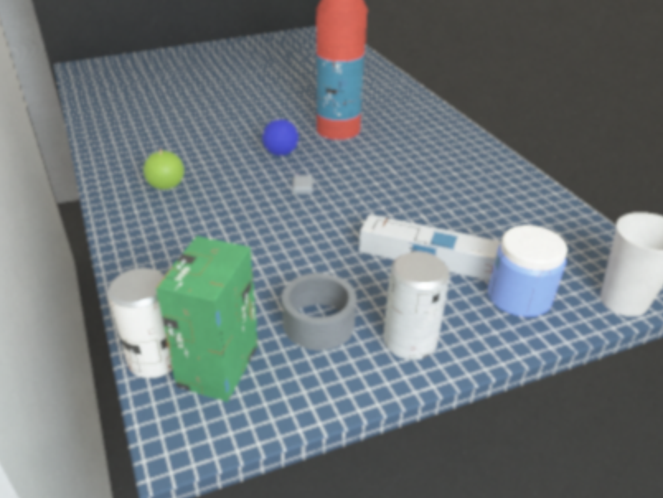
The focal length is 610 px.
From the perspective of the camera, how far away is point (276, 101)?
1.348 metres

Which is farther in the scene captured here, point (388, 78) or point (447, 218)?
point (388, 78)

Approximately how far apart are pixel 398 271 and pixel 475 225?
0.332 meters

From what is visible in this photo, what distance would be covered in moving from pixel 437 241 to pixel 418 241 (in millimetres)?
28

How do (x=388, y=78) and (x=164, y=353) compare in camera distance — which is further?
(x=388, y=78)

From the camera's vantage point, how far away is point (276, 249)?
0.924 meters

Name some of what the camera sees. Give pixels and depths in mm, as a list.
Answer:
- jar [526,271]: 774 mm
- cup [640,264]: 769 mm
- can [141,322]: 659 mm

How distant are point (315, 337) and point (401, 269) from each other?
139 millimetres

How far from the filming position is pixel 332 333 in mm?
750

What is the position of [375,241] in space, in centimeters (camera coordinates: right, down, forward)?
(6.4, -1.1, 90.4)

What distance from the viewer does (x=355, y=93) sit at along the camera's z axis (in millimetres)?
1164

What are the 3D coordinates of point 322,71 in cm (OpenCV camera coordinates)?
(-1.7, -32.7, 114.2)

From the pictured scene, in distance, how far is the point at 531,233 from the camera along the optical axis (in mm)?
809

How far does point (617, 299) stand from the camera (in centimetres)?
81.9

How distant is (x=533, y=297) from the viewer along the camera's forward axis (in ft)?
2.604

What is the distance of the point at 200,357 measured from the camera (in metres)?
0.658

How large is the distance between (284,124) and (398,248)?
0.362 metres
